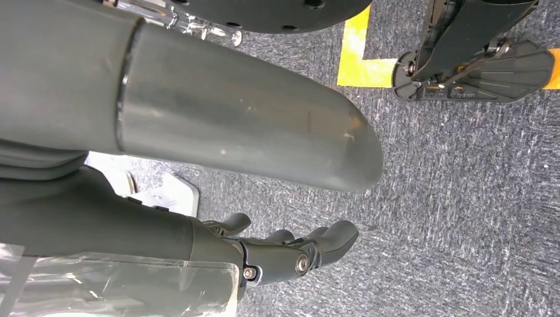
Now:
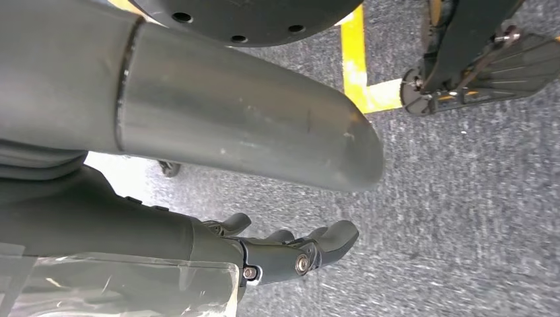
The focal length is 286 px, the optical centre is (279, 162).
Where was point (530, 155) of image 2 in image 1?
[494, 157]
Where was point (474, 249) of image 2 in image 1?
[425, 231]
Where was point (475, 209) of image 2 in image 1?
[434, 196]
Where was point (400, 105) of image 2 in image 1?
[390, 86]
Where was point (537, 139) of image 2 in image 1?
[504, 144]
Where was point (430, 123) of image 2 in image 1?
[414, 109]
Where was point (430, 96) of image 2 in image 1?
[419, 84]
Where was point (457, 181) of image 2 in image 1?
[425, 169]
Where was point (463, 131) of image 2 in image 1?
[442, 123]
